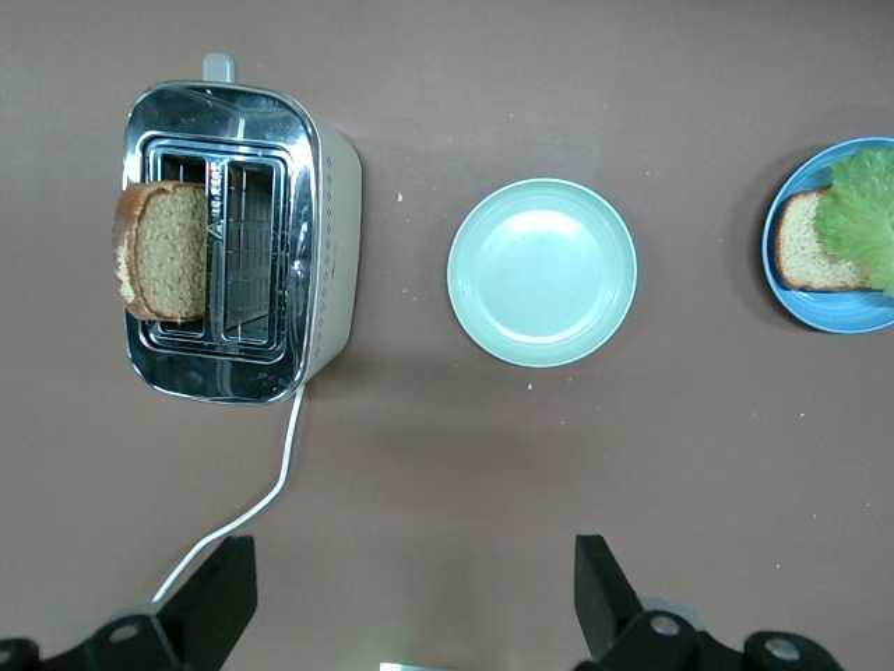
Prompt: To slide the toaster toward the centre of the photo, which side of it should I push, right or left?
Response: left

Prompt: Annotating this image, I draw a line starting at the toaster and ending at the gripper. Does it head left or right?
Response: right

